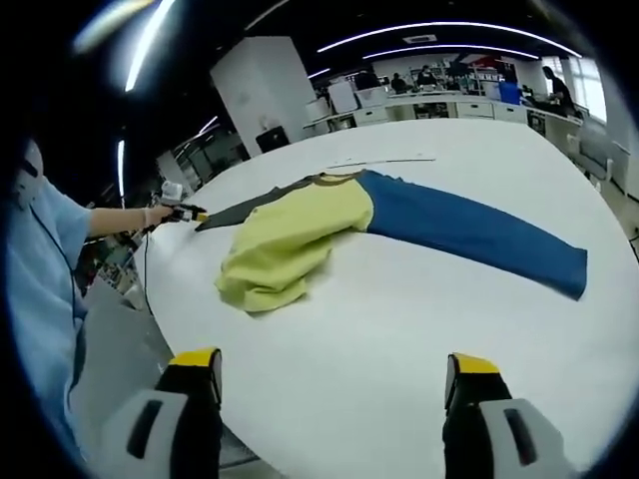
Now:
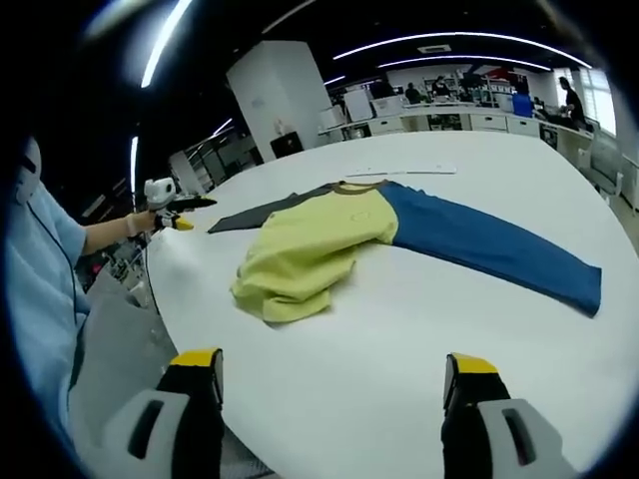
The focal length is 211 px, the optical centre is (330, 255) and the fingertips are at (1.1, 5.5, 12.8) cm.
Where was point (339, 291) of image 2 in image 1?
[315, 279]
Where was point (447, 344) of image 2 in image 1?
[429, 332]
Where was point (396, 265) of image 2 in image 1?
[373, 252]
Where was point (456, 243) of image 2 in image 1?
[434, 229]
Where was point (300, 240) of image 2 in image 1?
[279, 233]
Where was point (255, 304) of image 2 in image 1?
[237, 296]
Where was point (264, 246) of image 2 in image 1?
[246, 240]
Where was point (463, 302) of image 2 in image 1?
[440, 287]
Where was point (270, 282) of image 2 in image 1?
[250, 274]
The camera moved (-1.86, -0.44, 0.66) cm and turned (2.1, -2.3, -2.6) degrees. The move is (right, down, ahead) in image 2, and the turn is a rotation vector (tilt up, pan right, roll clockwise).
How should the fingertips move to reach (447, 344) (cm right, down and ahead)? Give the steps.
Match in image 1: (429, 332)
Lens distortion: too large to triangulate
Depth by eye ≈ 14.9 cm
Right of the camera ≈ 10.1 cm
Down from the camera ≈ 7.6 cm
From the fingertips = (right, down, depth) − fingertips = (10.1, 7.6, 14.9) − (1.1, 5.5, 12.8) = (9.0, 2.1, 2.1) cm
Is that point where the fingertips would close? no
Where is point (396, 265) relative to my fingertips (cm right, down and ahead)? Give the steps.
Match in image 1: (373, 252)
Lens distortion: too large to triangulate
Depth by eye ≈ 24.4 cm
Right of the camera ≈ 8.0 cm
Down from the camera ≈ 1.2 cm
From the fingertips = (right, down, depth) − fingertips = (8.0, 1.2, 24.4) − (1.1, 5.5, 12.8) = (6.9, -4.3, 11.6) cm
Is that point where the fingertips would close? no
